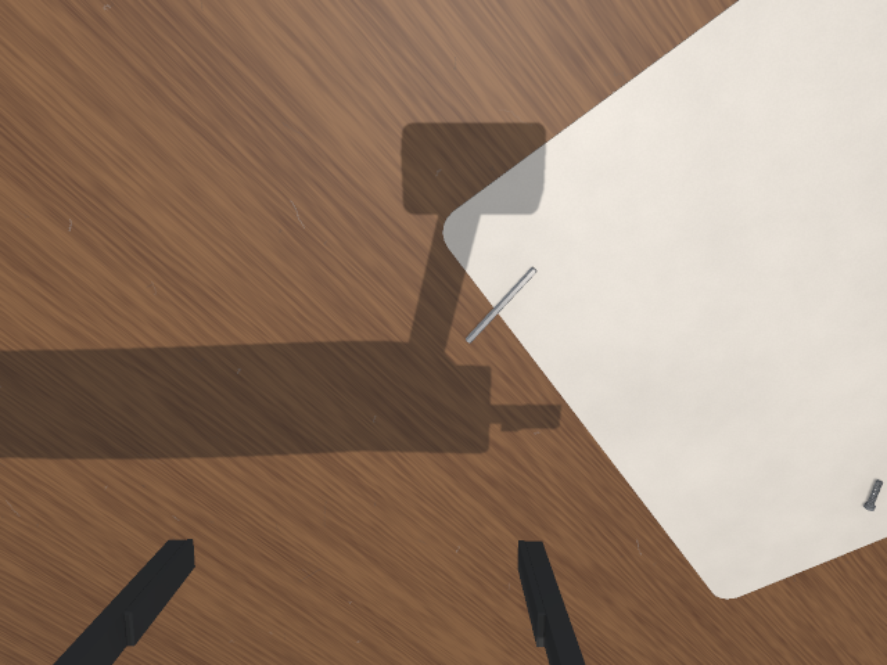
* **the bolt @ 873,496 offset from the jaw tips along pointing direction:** 10.5 centimetres.
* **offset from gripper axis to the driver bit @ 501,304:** 5.2 centimetres right, 6.6 centimetres up.
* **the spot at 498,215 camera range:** 22.4 centimetres.
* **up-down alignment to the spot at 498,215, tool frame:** 10.3 centimetres up.
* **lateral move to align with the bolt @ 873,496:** 24.3 centimetres right.
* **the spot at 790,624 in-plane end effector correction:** 23.3 centimetres right, 13.1 centimetres down.
